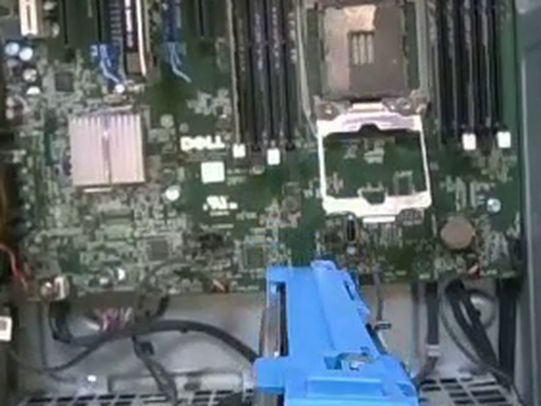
Give the depth of the spot at pixel (327,184) relative to the camera. (in m) Round it.
0.46
need distance the spot at pixel (447,161) to the spot at pixel (173,48)
(in m) Round it.
0.18
What's the depth to the spot at pixel (447,161)? (in m) Round it.
0.46
What's the straight distance from the spot at pixel (158,228) over to the spot at pixel (240,177)? (in m) Round it.
0.06
What's the depth of the spot at pixel (194,372) in this frame? (in m) Round it.
0.48
the camera and the spot at pixel (173,48) more than 0.6 metres apart?
no
Calculate the distance from the spot at pixel (327,184) to the spot at pixel (125,77). (in m) Round it.
0.14
